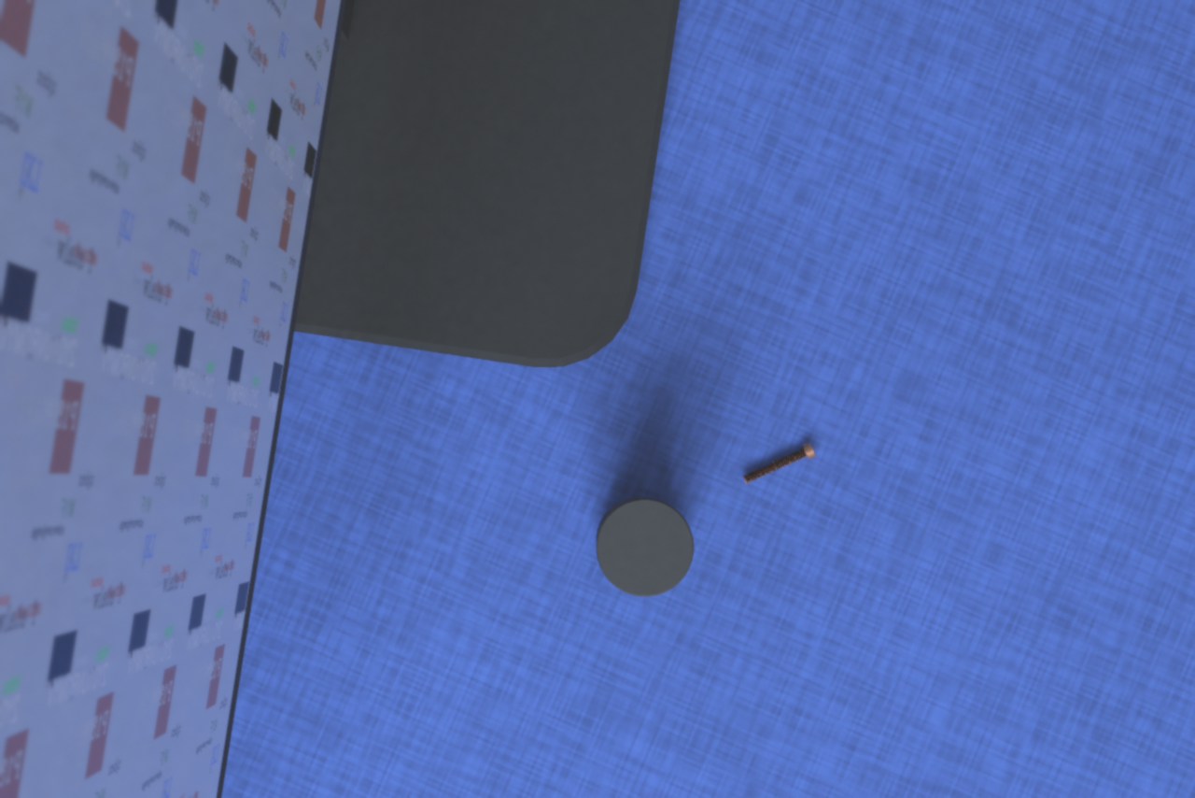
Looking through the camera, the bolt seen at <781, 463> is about 22 inches away.
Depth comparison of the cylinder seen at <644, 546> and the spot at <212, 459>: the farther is the cylinder seen at <644, 546>.
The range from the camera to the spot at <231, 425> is 16 inches.
